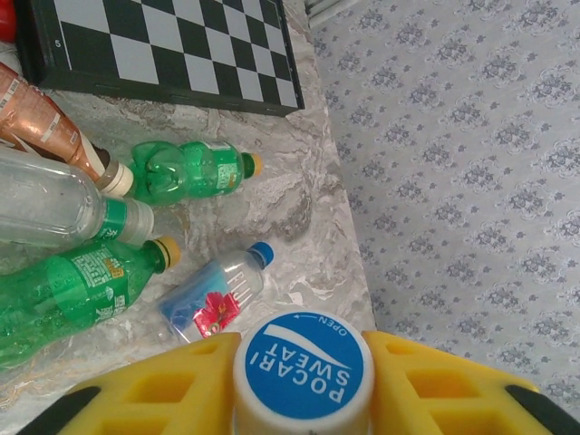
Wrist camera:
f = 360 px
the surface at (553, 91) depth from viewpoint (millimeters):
559
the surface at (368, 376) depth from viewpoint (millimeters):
71
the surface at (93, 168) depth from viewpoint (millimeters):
286
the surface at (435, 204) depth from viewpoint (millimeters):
694
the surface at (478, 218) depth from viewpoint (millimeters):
656
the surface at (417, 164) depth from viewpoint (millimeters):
701
